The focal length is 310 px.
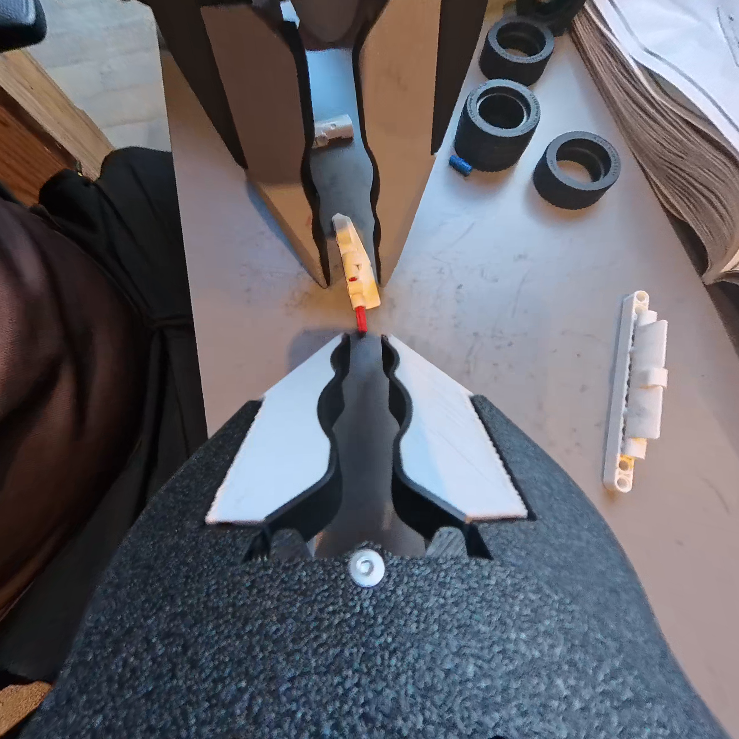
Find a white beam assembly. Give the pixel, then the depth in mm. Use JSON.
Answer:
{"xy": [636, 392], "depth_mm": 144}

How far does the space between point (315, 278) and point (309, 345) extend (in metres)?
0.035

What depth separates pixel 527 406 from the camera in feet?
0.512

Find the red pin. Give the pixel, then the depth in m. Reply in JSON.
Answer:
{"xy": [361, 320], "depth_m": 0.158}

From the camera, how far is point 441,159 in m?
0.192

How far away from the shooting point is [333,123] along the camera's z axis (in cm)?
18.8

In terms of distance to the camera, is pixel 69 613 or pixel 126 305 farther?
pixel 126 305

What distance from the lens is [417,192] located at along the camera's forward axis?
0.125m

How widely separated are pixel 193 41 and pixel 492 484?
0.490 feet

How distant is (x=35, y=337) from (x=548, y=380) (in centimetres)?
28.4

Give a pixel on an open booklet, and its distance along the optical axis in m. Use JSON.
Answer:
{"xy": [659, 120], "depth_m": 0.175}

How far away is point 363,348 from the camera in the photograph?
163 mm

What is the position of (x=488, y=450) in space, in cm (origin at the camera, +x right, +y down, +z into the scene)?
(3.0, 2.1, 7.9)

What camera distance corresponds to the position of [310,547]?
0.456 ft

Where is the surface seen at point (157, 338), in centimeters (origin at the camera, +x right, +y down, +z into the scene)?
(-17.8, -2.6, 26.2)

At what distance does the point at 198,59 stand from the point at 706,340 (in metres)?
0.255

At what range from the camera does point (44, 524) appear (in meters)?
0.187

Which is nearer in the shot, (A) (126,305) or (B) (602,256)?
(B) (602,256)

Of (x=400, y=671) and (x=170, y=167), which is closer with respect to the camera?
(x=400, y=671)

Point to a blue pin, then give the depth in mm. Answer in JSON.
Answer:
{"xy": [460, 164], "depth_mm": 185}

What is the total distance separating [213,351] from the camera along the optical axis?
162 millimetres
